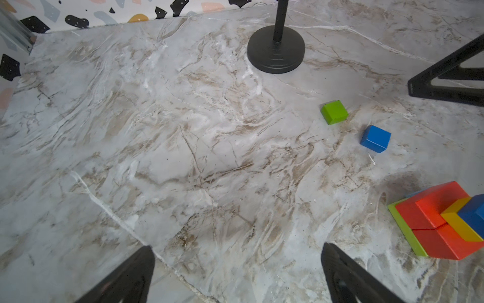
Operator: Determine the axial distance between the fingertips and the green cube at 333,110.
Robot: 21.6 cm.
Operator: State the up/down offset of the green cube at 333,110 from the gripper's pointing line in the tool frame.
Robot: Up by 3.0 cm.
Operator: Current distance from fingertips to the blue cube at 375,139?
Robot: 27.2 cm.
Operator: To center the gripper on the green cube at 333,110, go left or right?
Robot: Right.
